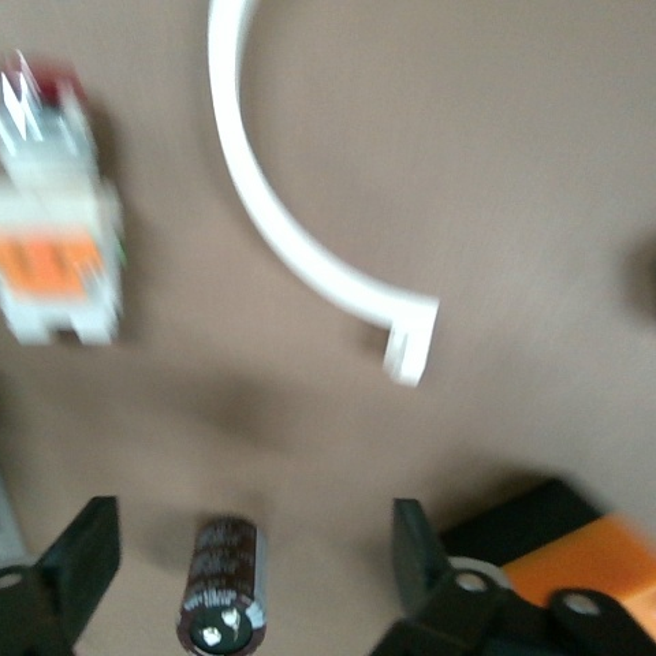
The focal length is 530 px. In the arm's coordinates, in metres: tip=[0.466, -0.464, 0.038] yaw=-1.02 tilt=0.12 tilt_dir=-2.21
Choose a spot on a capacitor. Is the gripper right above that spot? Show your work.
Capacitor: at (223, 589)
Spot straight below the gripper: (257, 469)
Error right in the picture ≈ -0.011 m
Error up in the picture ≈ -0.021 m
Picture right, in the arm's axes = (cos(yaw), sin(yaw)) = (cos(-1.02), sin(-1.02)) = (0.523, -0.852)
Picture up, in the arm's axes = (-sin(yaw), cos(yaw)) = (0.852, 0.523)
Move = error right × picture right + error up × picture up = -0.011 × (0.523, -0.852) + (-0.021) × (0.852, 0.523) = (-0.024, -0.002) m
Goal = tip + move = (0.466, -0.464) + (-0.024, -0.002) = (0.442, -0.466) m
Length of the move = √((-0.024)² + (-0.002)²) = 0.024 m
Lined up (within 0.02 m)? 0.024 ≥ 0.02, so no
